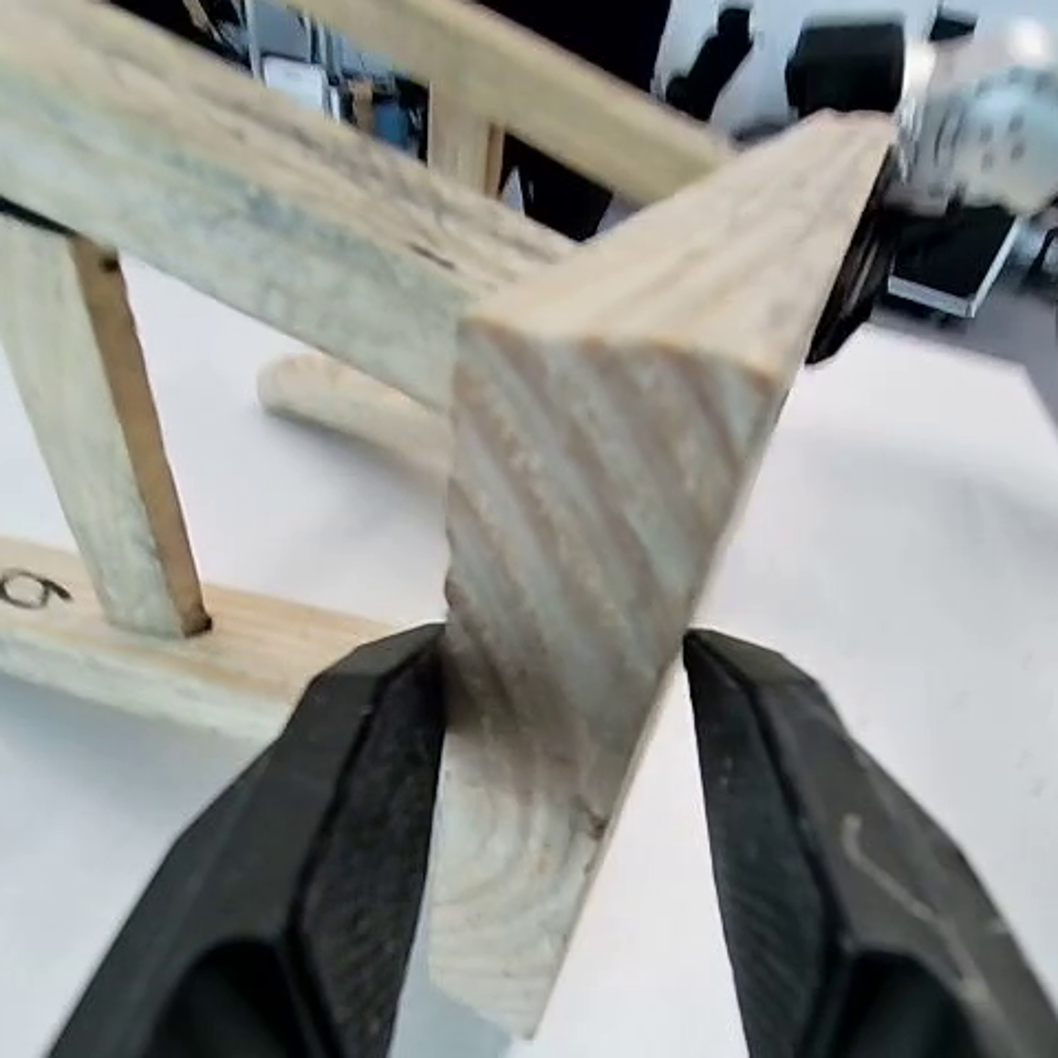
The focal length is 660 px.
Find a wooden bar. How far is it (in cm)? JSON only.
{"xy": [624, 380], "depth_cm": 6.6}
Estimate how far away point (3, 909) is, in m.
0.16
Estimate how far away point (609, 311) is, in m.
0.07
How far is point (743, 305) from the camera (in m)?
0.07
